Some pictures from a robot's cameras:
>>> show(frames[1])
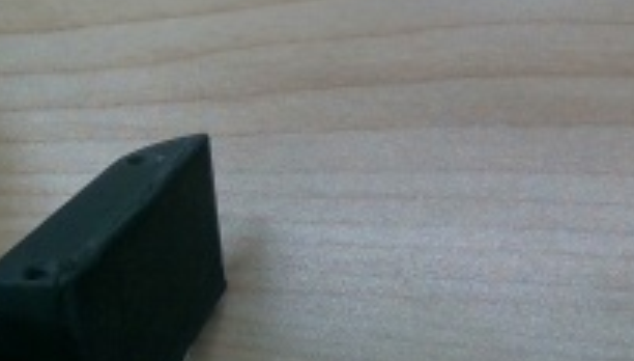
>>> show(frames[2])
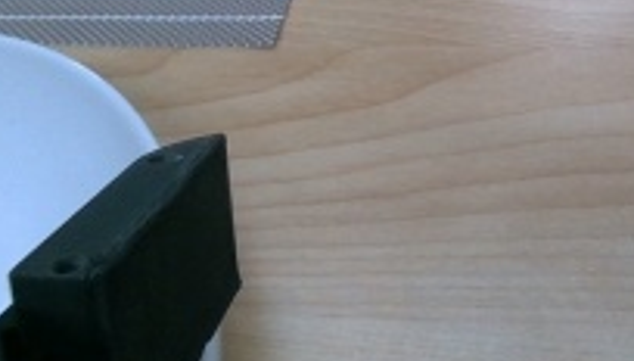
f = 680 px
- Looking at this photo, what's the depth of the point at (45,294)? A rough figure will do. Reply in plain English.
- From where the picture was taken, the point at (45,294) is about 0.07 m away.
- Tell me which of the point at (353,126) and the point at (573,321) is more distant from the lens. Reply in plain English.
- Between the point at (353,126) and the point at (573,321), the greater distance from the camera belongs to the point at (353,126).
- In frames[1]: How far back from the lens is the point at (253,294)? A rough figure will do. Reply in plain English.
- The estimated depth of the point at (253,294) from the camera is 0.11 m.
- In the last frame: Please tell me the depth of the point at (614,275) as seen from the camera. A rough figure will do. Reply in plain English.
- Seen from the camera, the point at (614,275) lies at a depth of 0.15 m.
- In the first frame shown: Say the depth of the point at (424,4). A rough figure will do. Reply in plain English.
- Along the camera's viewing axis, the point at (424,4) is 0.12 m out.
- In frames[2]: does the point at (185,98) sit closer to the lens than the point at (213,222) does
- no
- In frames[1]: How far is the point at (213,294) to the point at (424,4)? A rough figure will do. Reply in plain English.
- The vector from the point at (213,294) to the point at (424,4) has a length of 0.06 m.
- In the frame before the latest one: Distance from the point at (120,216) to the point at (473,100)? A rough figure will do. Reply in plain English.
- The Euclidean distance from the point at (473,100) to the point at (120,216) measures 0.06 m.
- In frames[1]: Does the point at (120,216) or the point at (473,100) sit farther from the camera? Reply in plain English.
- When the point at (120,216) and the point at (473,100) are compared by camera distance, the farther is the point at (473,100).
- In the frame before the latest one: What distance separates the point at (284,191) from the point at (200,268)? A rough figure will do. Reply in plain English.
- The point at (284,191) and the point at (200,268) sit about 0.03 m from each other.
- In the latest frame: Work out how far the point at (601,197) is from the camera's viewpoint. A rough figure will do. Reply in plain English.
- The depth at the point at (601,197) is 0.16 m.
